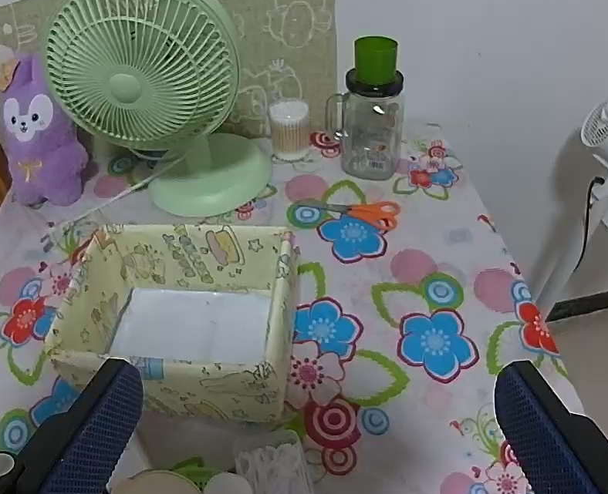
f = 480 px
Compute the depth of the spot at 484,262 in camera coordinates.
A: 25.7 cm
B: 52.4 cm
C: 12.6 cm
D: 6.2 cm
-> B
Compute the depth of the spot at 23,134 in camera coordinates.
A: 31.4 cm
B: 56.9 cm
C: 17.3 cm
D: 103.4 cm
-> B
Compute the depth of the spot at 544,472 in camera coordinates.
A: 8.2 cm
B: 4.7 cm
-> A
Compute the depth of the spot at 306,127 in camera coordinates.
A: 45.2 cm
B: 64.7 cm
-> B
Compute the depth of the spot at 84,346 in camera coordinates.
A: 16.6 cm
B: 10.7 cm
C: 25.8 cm
D: 40.1 cm
-> D
